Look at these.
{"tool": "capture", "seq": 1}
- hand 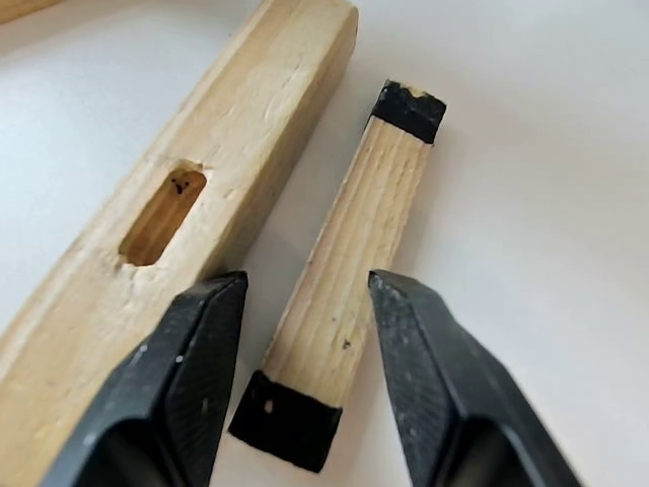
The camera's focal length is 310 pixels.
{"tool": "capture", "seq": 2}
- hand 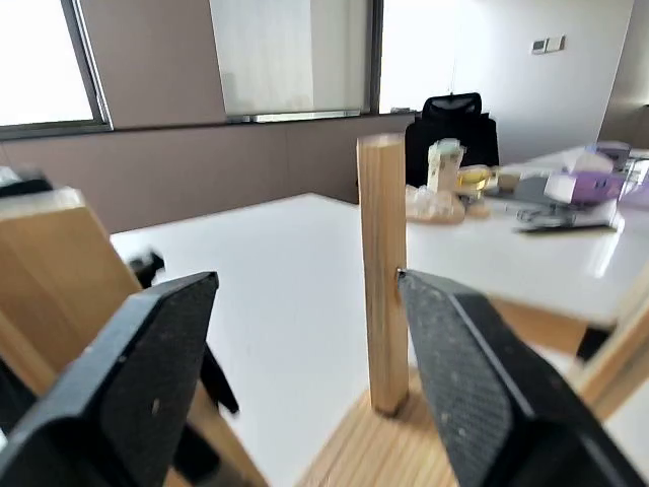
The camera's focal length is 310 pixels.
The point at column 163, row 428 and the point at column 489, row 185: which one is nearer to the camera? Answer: The point at column 163, row 428
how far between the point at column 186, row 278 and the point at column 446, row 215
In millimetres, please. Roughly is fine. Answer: 557 millimeters
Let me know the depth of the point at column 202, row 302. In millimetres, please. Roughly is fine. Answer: 91 millimeters
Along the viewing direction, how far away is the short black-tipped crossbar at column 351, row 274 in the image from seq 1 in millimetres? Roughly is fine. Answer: 101 millimeters
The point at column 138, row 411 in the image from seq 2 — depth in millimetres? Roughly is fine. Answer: 61 millimeters
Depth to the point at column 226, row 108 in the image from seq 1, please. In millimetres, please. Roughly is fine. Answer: 101 millimeters
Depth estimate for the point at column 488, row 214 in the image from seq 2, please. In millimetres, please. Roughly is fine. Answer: 575 millimeters
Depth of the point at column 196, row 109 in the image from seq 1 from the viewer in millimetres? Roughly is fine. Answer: 99 millimeters
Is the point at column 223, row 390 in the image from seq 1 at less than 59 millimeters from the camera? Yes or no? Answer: No
